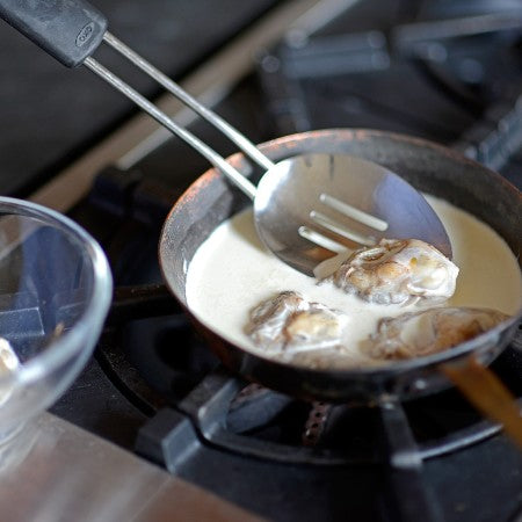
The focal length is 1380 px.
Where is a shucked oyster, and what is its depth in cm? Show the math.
Position in the image: (429, 331)
Endpoints: (364, 346), (507, 316)
Size in the image = √((507 - 364)² + (346 - 316)²) = 146 px
Actual size ≈ 6.6 cm
Depth = focal length × actual size / size in the image = 1380 × 6.6 / 146 = 62.4 cm
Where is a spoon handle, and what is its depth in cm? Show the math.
Position in the image: (173, 127)
Endpoints: (86, 58), (255, 191)
Size in the image = √((255 - 86)² + (191 - 58)²) = 215 px
Actual size ≈ 10.5 cm
Depth = focal length × actual size / size in the image = 1380 × 10.5 / 215 = 67.4 cm
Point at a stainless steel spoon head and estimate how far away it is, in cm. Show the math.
Position in the image: (338, 208)
Endpoints: (254, 205), (437, 217)
Size in the image = √((437 - 254)² + (217 - 205)²) = 183 px
Actual size ≈ 9.4 cm
Depth = focal length × actual size / size in the image = 1380 × 9.4 / 183 = 70.9 cm
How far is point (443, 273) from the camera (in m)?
0.659
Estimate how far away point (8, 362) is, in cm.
62.5
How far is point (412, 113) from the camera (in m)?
0.841
